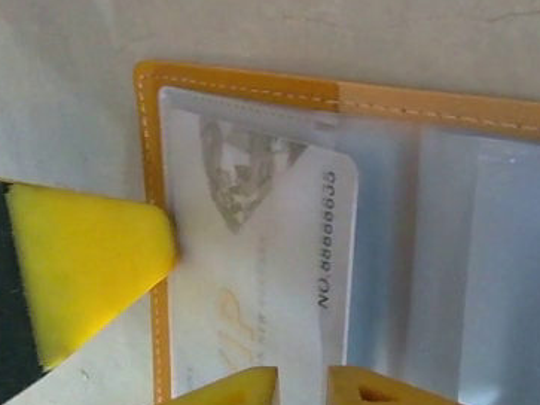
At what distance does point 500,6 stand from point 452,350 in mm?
53

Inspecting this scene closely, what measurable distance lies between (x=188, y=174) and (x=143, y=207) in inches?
0.49

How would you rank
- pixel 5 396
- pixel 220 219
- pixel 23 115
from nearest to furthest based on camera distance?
1. pixel 5 396
2. pixel 220 219
3. pixel 23 115

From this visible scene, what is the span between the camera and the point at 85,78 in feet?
0.51

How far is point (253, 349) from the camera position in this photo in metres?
0.13

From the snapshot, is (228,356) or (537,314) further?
(228,356)

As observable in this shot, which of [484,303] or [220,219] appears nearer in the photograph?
[484,303]

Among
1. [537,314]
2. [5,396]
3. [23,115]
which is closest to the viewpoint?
[537,314]

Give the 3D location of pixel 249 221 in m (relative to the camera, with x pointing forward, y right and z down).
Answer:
(0.123, -0.004, 0.004)

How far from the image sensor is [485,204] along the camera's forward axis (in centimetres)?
8.6

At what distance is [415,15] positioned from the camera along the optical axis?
8.9 centimetres

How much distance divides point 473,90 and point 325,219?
3.6 cm

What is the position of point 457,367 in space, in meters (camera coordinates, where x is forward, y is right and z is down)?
(0.094, 0.030, 0.027)

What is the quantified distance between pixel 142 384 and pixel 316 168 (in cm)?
11.0

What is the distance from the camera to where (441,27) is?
0.09 m

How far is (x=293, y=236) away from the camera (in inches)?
4.56

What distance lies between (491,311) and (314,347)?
41mm

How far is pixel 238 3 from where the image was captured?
0.368ft

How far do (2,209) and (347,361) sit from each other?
0.226 feet

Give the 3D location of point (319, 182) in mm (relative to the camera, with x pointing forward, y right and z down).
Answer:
(107, 9, -4)

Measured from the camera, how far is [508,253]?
83 mm

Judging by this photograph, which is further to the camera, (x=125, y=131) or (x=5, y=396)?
(x=125, y=131)

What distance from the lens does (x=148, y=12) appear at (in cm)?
13.1
